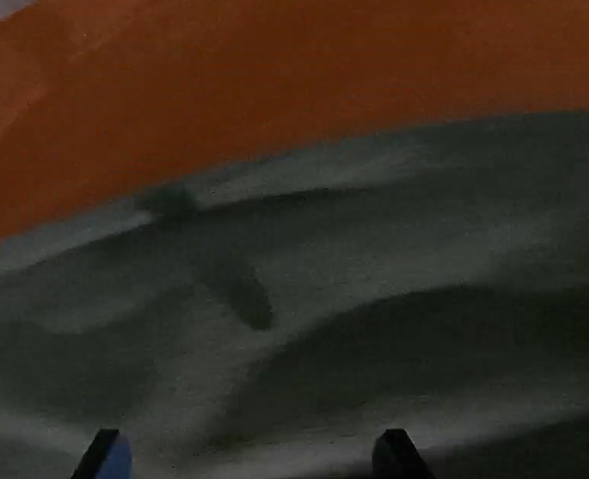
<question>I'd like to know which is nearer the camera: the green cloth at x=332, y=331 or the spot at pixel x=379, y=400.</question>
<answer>the spot at pixel x=379, y=400</answer>
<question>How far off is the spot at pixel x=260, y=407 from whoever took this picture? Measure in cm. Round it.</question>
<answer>16 centimeters</answer>
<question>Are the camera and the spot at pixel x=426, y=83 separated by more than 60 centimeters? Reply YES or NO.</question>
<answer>NO</answer>
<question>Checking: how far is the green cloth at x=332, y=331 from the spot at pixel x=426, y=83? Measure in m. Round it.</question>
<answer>0.14 meters</answer>
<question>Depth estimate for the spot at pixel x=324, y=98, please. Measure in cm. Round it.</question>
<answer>25 centimeters</answer>
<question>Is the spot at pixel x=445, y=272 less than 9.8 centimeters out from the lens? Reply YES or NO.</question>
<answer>NO</answer>
